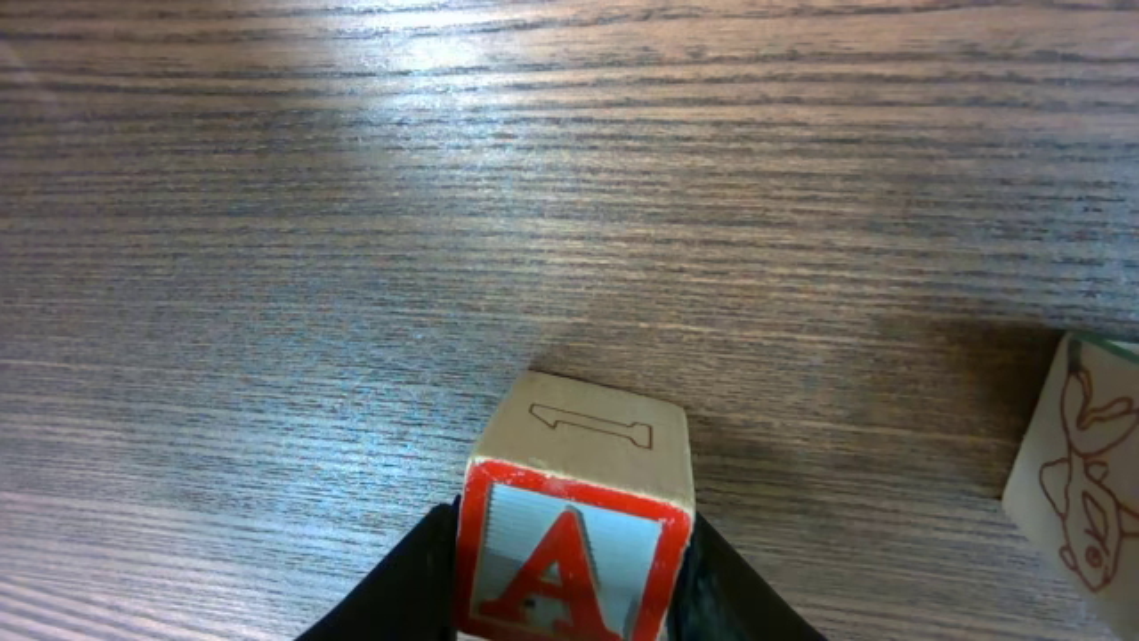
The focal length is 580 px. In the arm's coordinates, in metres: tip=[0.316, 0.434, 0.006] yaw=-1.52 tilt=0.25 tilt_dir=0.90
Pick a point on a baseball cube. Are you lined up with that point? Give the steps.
Baseball cube: pixel (579, 501)
Where the gripper would land: (562, 530)
Offset right in the picture ≈ 0.005 m
Offset up in the picture ≈ 0.016 m
Picture right, in the arm's axes = (cos(yaw), sin(yaw)) = (cos(-1.52), sin(-1.52)) = (0.051, -0.999)
Picture up, in the arm's axes = (-sin(yaw), cos(yaw)) = (0.999, 0.051)
Move = offset right * picture right + offset up * picture up = 0.005 * (0.051, -0.999) + 0.016 * (0.999, 0.051) = (0.016, -0.004) m
Target = tip + move = (0.316, 0.434) + (0.016, -0.004) = (0.332, 0.430) m
Length of the move = sqrt(0.016^2 + (-0.004)^2) = 0.016 m
Lined up (within 0.02 m)? 0.016 < 0.02, so yes
